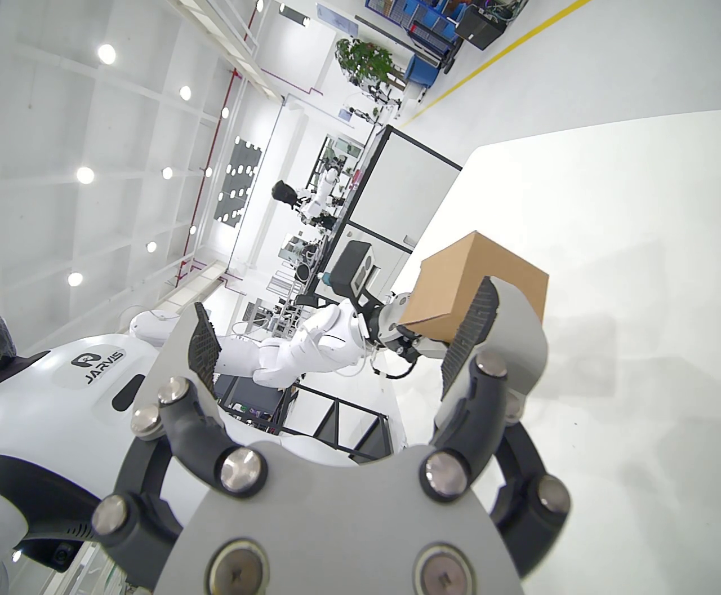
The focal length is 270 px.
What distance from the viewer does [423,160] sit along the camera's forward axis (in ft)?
3.29

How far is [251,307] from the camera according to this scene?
20.754ft

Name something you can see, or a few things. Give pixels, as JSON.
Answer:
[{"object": "carton", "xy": [475, 280]}]

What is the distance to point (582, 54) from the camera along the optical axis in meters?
1.44

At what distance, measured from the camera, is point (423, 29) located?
3719 millimetres

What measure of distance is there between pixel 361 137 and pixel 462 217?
5.94m

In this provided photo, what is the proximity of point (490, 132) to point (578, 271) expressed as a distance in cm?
236.8

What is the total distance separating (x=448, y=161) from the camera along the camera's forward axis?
101.7cm

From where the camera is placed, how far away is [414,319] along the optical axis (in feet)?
0.83

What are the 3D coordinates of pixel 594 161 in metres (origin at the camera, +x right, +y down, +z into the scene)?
(0.345, -0.176, 0.358)

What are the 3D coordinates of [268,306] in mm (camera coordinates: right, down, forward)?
(-1963, 476, 6349)

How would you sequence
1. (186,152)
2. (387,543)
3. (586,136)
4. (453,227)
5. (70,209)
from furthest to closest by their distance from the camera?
(186,152) > (70,209) > (453,227) > (586,136) > (387,543)

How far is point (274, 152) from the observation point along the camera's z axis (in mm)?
5792

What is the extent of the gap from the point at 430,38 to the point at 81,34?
4.39 meters

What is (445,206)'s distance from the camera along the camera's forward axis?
2.506 ft

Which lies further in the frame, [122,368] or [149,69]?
[149,69]

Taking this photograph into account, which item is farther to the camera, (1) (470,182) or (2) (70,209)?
(2) (70,209)

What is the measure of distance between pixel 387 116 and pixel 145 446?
6.62 meters
